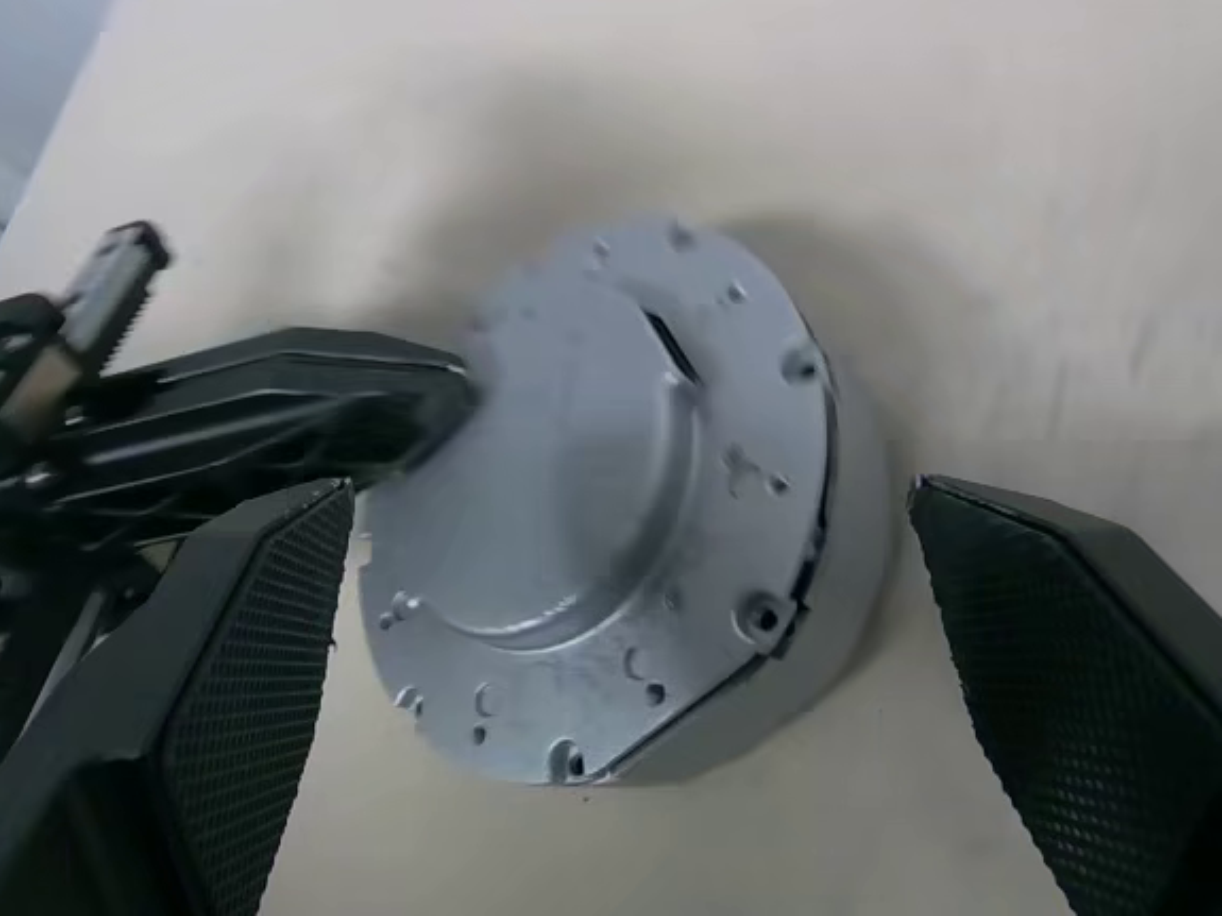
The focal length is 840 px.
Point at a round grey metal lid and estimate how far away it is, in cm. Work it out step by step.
Position in the image: (596, 553)
Opposite edges: (463, 761), (757, 259)
Span in the image = √((757 - 463)² + (761 - 259)²) = 582 px
True span ≈ 9.2 cm
Depth = focal length · true span / span in the image = 840 · 9.2 / 582 = 13.3 cm
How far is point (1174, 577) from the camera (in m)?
0.070
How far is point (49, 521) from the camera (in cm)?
14.8
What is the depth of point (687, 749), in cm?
12.1
